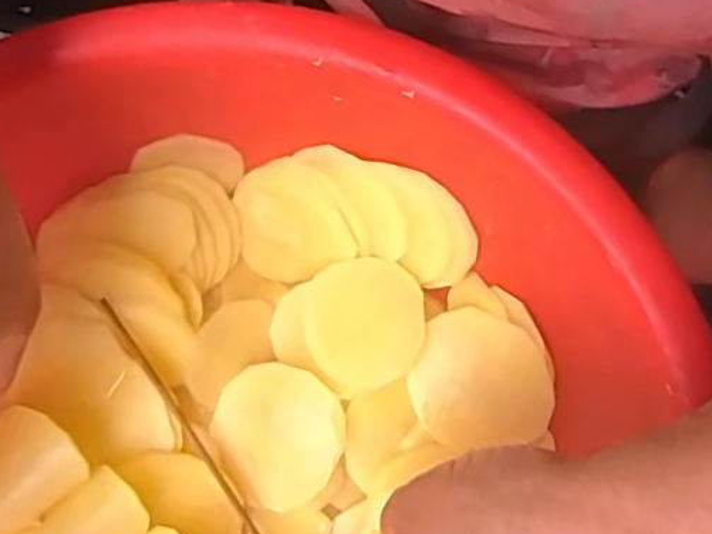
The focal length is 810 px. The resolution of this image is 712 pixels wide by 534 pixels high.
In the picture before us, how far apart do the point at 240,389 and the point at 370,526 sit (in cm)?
8.3

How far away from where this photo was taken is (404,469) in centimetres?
37.6

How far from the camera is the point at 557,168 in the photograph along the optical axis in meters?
0.295

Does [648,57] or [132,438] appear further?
[132,438]

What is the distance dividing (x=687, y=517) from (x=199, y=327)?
0.236m

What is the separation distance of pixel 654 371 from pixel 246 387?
0.178m

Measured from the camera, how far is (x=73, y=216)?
36.0cm

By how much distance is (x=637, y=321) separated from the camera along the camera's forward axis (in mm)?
298

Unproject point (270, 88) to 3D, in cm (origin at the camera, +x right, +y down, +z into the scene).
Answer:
(-3.4, -7.3, 32.5)

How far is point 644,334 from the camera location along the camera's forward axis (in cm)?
29.7

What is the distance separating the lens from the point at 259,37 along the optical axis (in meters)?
0.307

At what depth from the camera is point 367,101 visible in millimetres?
318

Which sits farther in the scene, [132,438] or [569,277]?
[132,438]

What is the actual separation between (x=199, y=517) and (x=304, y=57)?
19.8cm

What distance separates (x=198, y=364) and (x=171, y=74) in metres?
0.132

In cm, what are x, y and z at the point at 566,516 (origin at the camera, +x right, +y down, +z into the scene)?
(5.7, 6.7, 22.5)

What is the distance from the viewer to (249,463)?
371 mm

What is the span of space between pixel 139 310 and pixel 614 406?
0.677ft

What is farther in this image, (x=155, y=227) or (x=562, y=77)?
(x=155, y=227)

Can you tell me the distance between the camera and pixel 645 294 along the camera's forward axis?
0.289 m

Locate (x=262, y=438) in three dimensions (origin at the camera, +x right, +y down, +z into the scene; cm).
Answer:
(-4.1, 7.4, 37.3)
